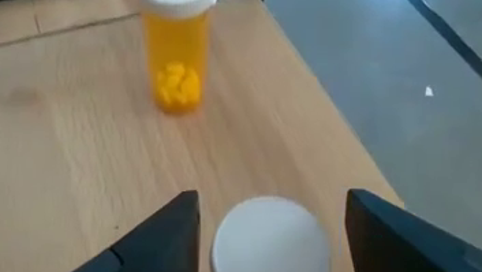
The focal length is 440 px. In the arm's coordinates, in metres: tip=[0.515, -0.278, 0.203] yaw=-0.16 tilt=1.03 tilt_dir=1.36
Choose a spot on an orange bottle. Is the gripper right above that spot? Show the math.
Orange bottle: pixel (172, 33)
Going straight down, the gripper lands at: (282, 206)
Gap right in the image ≈ -0.033 m
Gap up in the image ≈ 0.067 m
Image right, in the arm's axes = (cos(yaw), sin(yaw)) = (cos(-0.16), sin(-0.16)) = (0.987, -0.159)
Image up, in the arm's axes = (-sin(yaw), cos(yaw)) = (0.159, 0.987)
Move = gap right * image right + gap up * image up = -0.033 * (0.987, -0.159) + 0.067 * (0.159, 0.987) = (-0.022, 0.071) m
New position = tip + move = (0.515, -0.278) + (-0.022, 0.071) = (0.493, -0.207) m
Length of the move = sqrt((-0.022)^2 + 0.071^2) = 0.074 m
Lined up (within 0.02 m)? 0.074 >= 0.02, so no
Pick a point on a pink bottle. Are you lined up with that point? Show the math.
Pink bottle: pixel (262, 268)
Going straight down, the gripper lands at: (282, 206)
Gap right in the image ≈ -0.006 m
Gap up in the image ≈ -0.018 m
Image right, in the arm's axes = (cos(yaw), sin(yaw)) = (cos(-0.16), sin(-0.16)) = (0.987, -0.159)
Image up, in the arm's axes = (-sin(yaw), cos(yaw)) = (0.159, 0.987)
Move = gap right * image right + gap up * image up = -0.006 * (0.987, -0.159) + (-0.018) * (0.159, 0.987) = (-0.009, -0.017) m
New position = tip + move = (0.515, -0.278) + (-0.009, -0.017) = (0.506, -0.295) m
Length of the move = sqrt((-0.009)^2 + (-0.017)^2) = 0.019 m
Lined up (within 0.02 m)? 0.019 < 0.02, so yes
